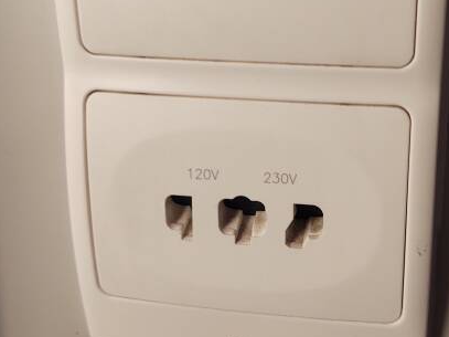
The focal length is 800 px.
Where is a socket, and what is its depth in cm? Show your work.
Location: (279, 214)
Opposite edges: (89, 181), (403, 225)
Apparent size = sqrt((403 - 89)**2 + (225 - 181)**2) = 317 px
Actual size ~ 7.6 cm
Distance = focal length * actual size / apparent size = 800 * 7.6 / 317 = 19.2 cm
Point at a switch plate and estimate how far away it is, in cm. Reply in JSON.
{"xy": [252, 74], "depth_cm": 18.4}
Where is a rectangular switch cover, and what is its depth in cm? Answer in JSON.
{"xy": [257, 30], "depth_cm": 18.0}
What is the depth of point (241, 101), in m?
0.186
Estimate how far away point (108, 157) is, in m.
0.194
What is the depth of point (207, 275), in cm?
19.7
